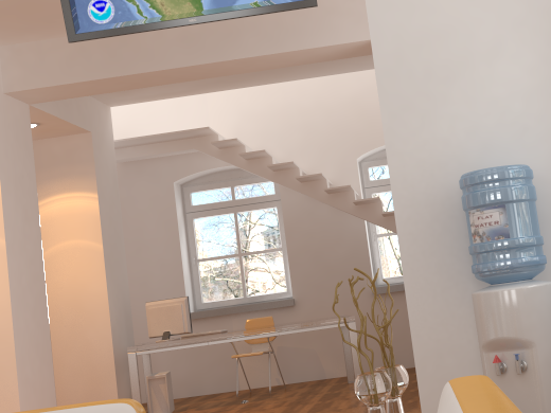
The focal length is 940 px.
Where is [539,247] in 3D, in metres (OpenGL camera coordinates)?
(1.30, -0.20, -4.54)

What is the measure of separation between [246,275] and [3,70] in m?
6.33

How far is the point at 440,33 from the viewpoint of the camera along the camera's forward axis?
16.5 feet

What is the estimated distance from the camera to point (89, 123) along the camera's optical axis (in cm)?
1003

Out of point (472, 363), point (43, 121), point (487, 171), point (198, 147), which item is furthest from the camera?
point (198, 147)

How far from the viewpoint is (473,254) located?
4624 millimetres

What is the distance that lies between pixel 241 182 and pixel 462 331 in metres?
7.36

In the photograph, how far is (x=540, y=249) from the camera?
4.54 m

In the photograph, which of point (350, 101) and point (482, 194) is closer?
point (482, 194)

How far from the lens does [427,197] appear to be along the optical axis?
498 cm

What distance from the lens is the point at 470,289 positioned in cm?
491

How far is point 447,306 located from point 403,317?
6.42m

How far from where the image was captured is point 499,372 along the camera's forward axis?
176 inches

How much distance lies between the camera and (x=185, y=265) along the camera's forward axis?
11.9 m

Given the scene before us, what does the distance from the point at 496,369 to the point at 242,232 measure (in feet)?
31.1

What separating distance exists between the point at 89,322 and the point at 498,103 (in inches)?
239

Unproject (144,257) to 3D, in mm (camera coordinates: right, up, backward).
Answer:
(-1593, -628, -11846)

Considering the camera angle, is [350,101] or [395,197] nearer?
[395,197]

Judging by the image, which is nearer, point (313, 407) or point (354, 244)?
point (313, 407)

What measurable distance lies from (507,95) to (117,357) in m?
6.10

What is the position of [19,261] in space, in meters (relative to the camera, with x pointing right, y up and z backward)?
(-2.07, -0.44, -7.95)

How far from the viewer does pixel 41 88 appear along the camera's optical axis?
316 inches

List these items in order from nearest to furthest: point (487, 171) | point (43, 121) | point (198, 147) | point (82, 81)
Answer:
point (487, 171), point (82, 81), point (43, 121), point (198, 147)
